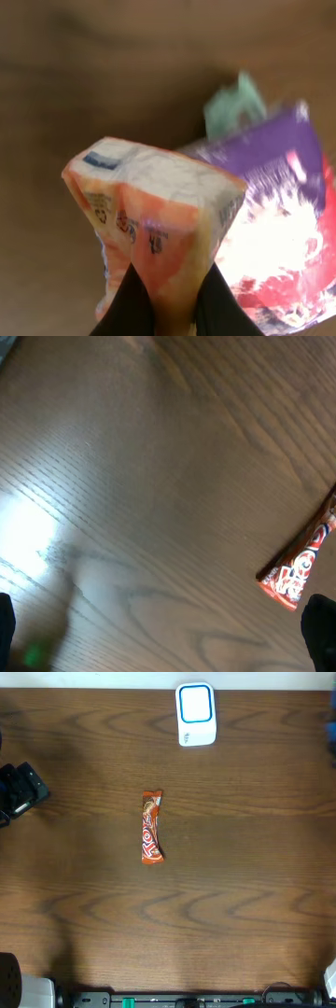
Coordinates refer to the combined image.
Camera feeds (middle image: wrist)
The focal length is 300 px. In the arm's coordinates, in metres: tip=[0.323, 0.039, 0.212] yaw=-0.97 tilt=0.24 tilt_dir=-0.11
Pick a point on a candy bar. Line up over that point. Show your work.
Candy bar: at (320, 538)
Where the gripper would land: (122, 477)
Gap right in the image ≈ 0.216 m
Gap up in the image ≈ -0.065 m
Image right, in the arm's axes = (cos(yaw), sin(yaw)) = (cos(-0.97), sin(-0.97)) = (0.565, -0.825)
Image up, in the arm's axes = (-sin(yaw), cos(yaw)) = (0.825, 0.565)
Move = gap right × image right + gap up × image up = 0.216 × (0.565, -0.825) + (-0.065) × (0.825, 0.565) = (0.068, -0.215) m
Target = tip + move = (0.323, 0.039) + (0.068, -0.215) = (0.391, -0.176) m
Distance to move = √(0.068² + (-0.215)²) = 0.225 m
Lined up already (within 0.02 m)? 0.225 ≥ 0.02, so no
